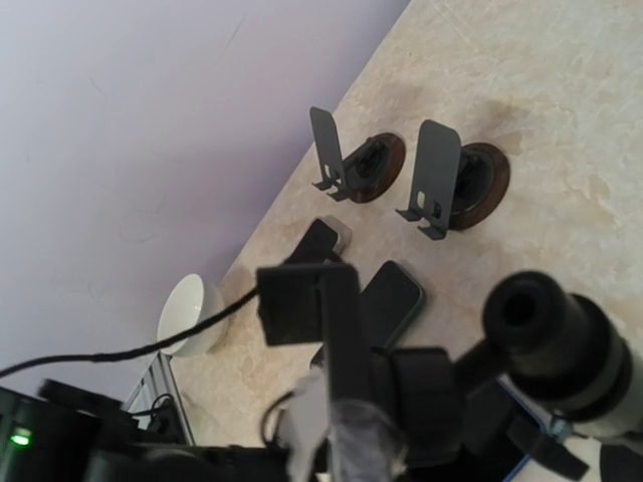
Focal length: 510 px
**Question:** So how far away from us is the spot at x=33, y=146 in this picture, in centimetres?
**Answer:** approx. 63.2cm

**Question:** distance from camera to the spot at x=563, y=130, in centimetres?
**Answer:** approx. 42.5cm

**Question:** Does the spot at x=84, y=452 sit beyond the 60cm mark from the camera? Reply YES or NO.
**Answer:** NO

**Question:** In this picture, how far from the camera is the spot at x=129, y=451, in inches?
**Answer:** approx. 10.8in

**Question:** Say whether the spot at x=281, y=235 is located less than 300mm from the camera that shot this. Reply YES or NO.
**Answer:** NO

